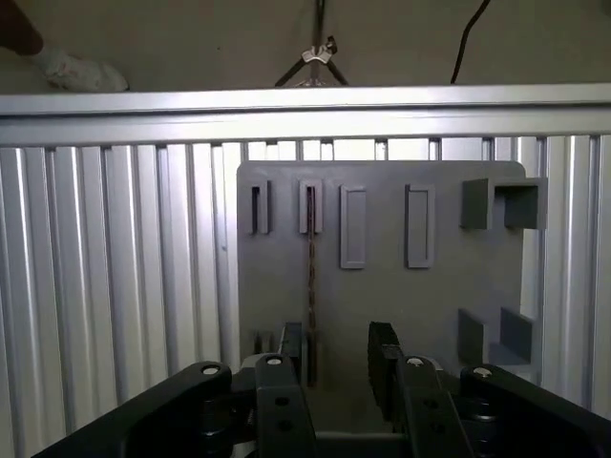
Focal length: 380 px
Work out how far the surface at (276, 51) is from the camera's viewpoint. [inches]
40.1 inches
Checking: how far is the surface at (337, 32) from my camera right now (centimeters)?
102.6 centimeters
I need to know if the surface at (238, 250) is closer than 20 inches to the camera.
Yes
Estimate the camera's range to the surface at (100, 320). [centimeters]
27.8 centimeters
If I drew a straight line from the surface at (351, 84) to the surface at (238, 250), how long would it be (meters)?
0.886 meters
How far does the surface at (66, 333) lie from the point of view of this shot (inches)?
11.0 inches
